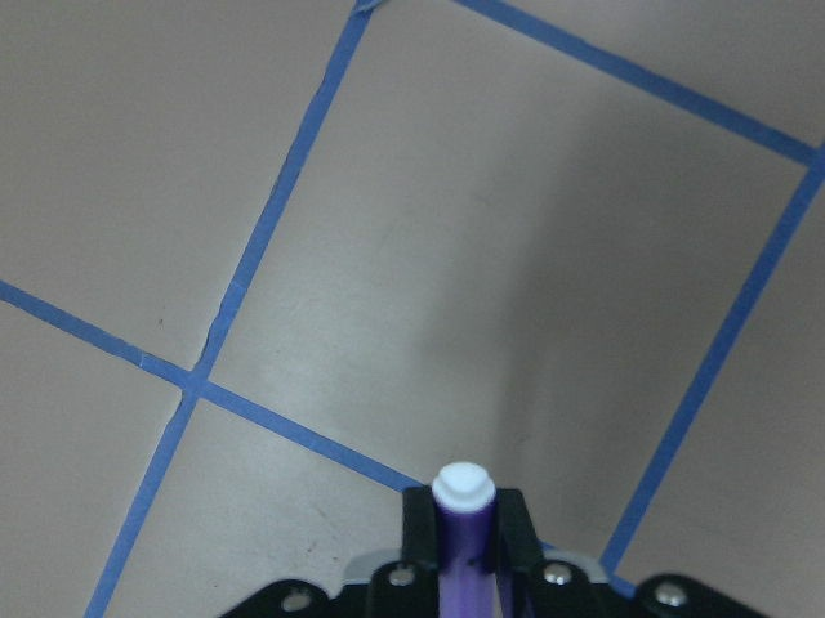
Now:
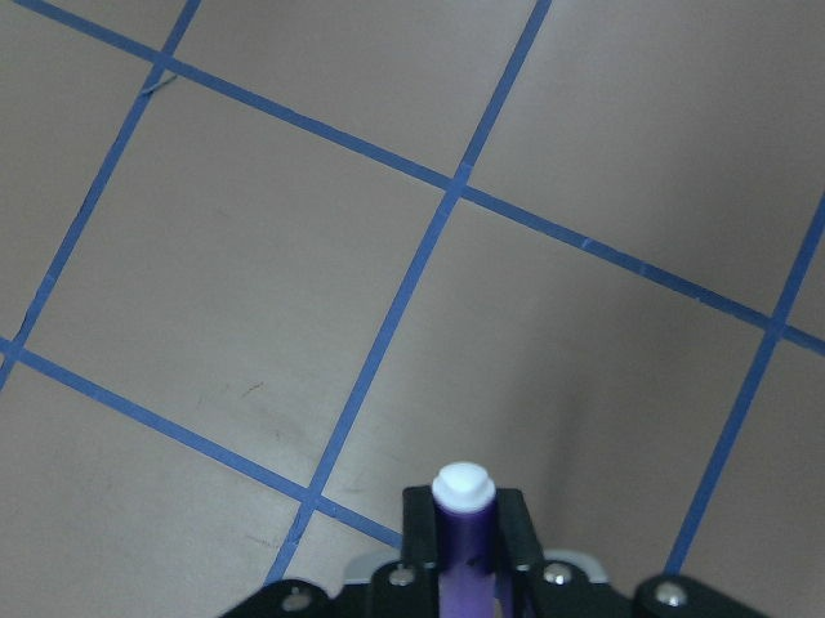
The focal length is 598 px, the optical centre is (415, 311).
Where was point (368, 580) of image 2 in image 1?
on the gripper
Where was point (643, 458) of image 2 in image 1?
out of view
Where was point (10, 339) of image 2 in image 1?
[189, 369]
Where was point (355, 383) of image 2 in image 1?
[667, 438]
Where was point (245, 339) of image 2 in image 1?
[515, 376]
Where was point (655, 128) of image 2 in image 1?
out of view
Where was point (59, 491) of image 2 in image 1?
[270, 565]
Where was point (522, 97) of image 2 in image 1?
out of view
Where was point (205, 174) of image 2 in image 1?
[455, 139]
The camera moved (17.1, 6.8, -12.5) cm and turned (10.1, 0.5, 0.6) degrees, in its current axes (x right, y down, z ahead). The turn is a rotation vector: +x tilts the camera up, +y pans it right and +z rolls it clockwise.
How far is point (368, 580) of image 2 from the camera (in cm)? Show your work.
Match in image 1: it moves with the camera, so can't triangulate
Depth ≈ 11.2 cm
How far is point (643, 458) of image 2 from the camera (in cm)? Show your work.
Match in image 1: out of view, so can't triangulate
Depth ≈ 40.5 cm
